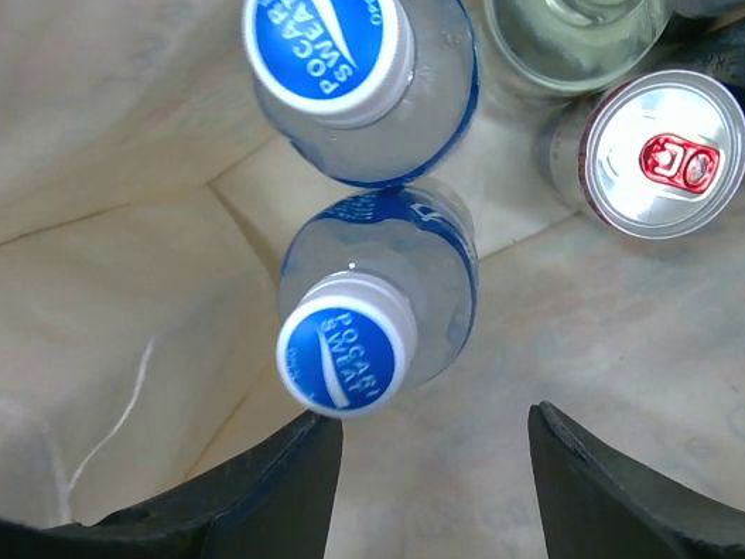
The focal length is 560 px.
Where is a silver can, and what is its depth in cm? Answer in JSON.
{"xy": [655, 150], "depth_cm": 17.7}
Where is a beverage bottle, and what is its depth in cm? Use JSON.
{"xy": [563, 45], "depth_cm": 18.0}
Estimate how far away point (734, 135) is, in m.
0.173
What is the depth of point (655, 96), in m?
0.172
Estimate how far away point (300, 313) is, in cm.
12.4
